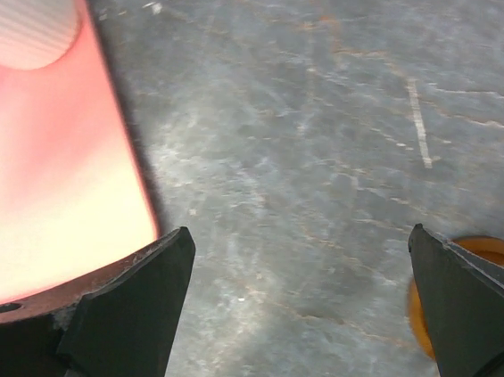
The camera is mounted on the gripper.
**Question:** can u tell if the pink tray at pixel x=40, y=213 is left or right of gripper
**Answer:** Going by the photo, left.

**Question:** Along the gripper's pointing direction, how far is the fingertip plane from the tan mug?
**Answer:** 142 millimeters from the fingertips.

**Question:** left or right for the tan mug
**Answer:** Confirmed: left.

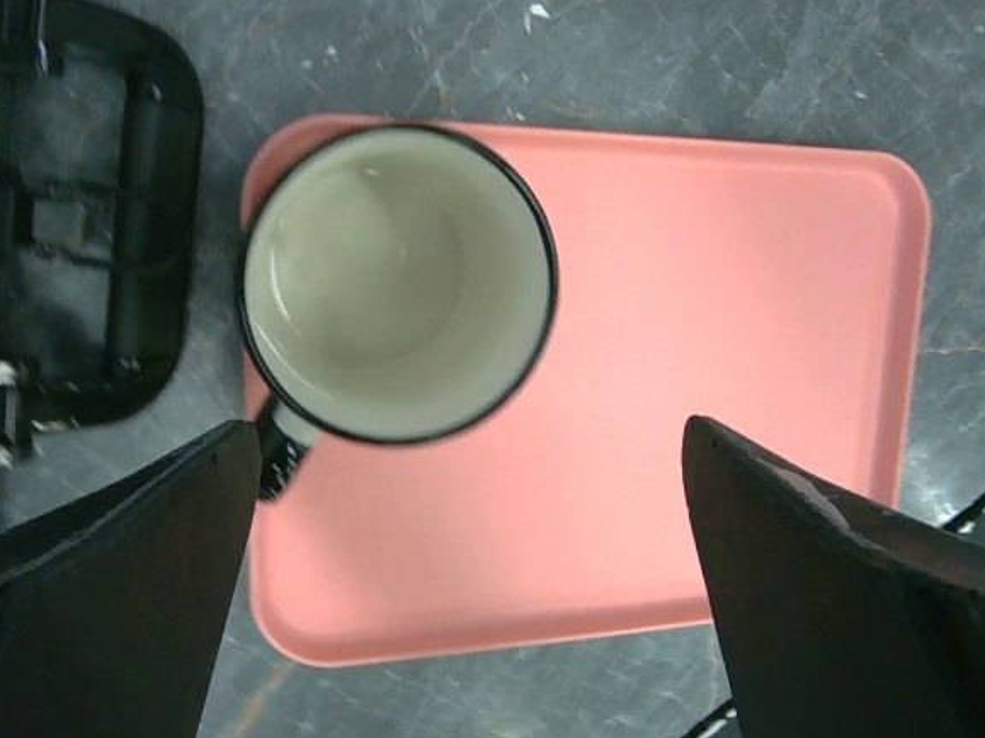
**Question:** Along the gripper's pointing direction, how far is the fingertip plane from the pink tray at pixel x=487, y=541?
**Answer:** 56 millimeters from the fingertips.

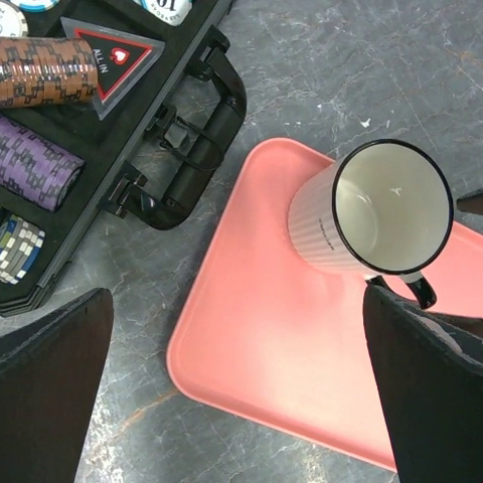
**Question:** Along the gripper's pointing direction, how far is the fingertip plane from the pink tray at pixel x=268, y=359?
**Answer:** 69 millimeters from the fingertips.

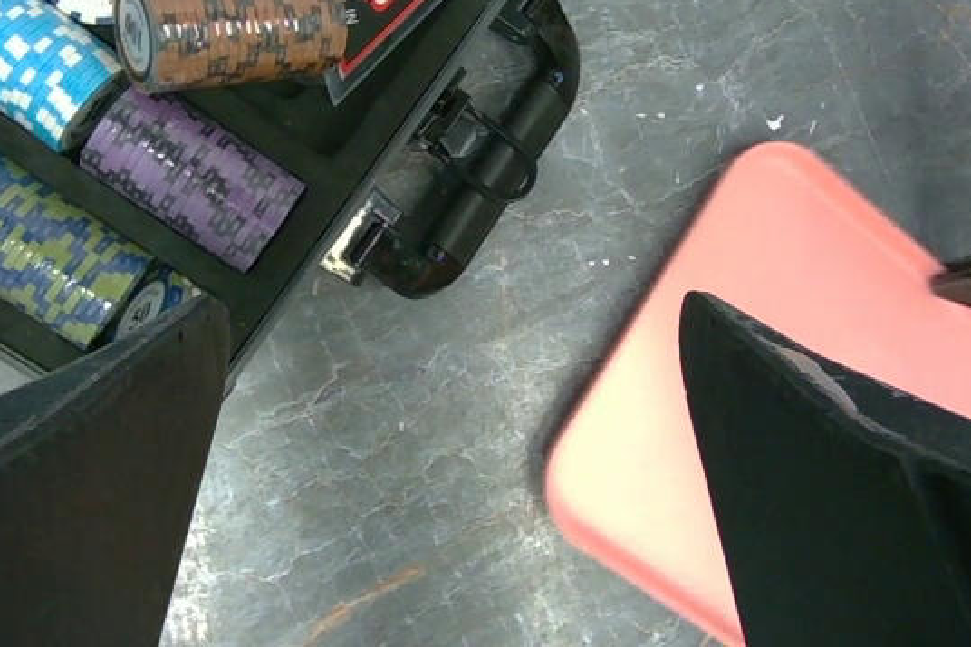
**Question:** Along the gripper's pointing direction, how far is the fingertip plane from the pink tray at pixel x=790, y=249?
**Answer:** 157 millimeters from the fingertips.

